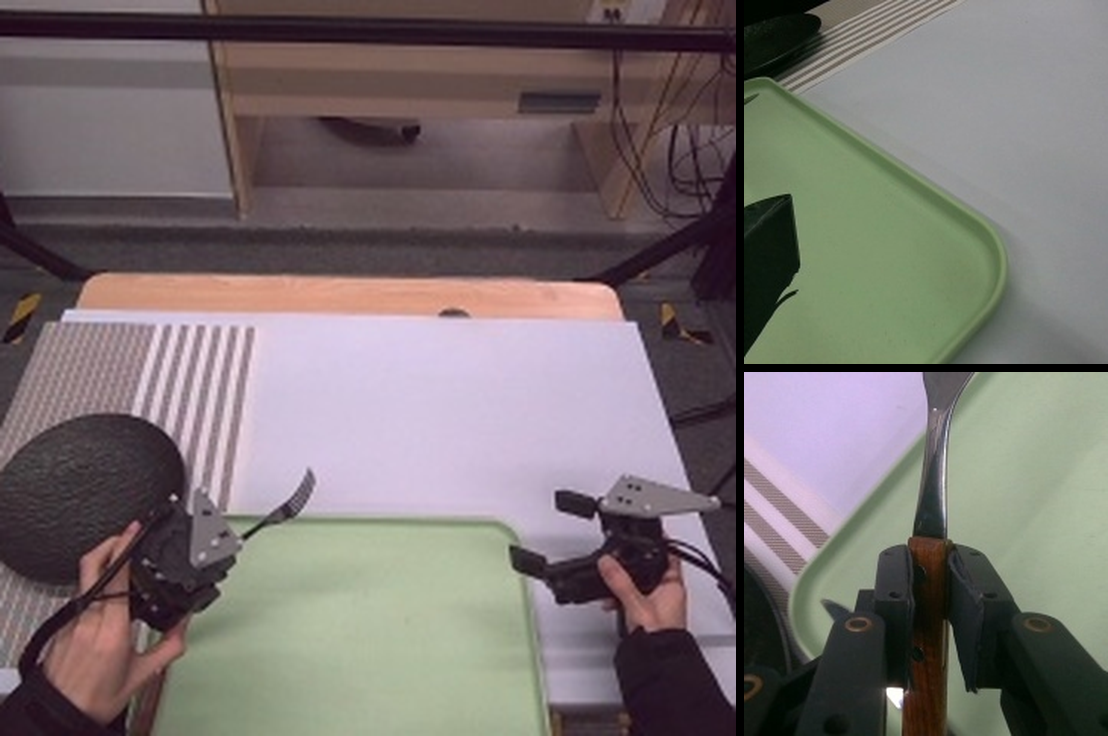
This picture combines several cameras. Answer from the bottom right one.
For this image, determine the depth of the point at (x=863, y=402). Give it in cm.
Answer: 23.4 centimetres
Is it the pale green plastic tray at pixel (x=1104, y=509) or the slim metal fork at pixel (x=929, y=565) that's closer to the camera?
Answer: The slim metal fork
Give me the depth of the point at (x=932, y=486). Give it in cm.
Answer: 10.5 centimetres
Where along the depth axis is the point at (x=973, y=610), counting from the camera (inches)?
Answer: 3.1 inches
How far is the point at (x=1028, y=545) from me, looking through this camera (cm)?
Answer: 18.5 centimetres
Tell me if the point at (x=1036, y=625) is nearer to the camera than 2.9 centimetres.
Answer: No
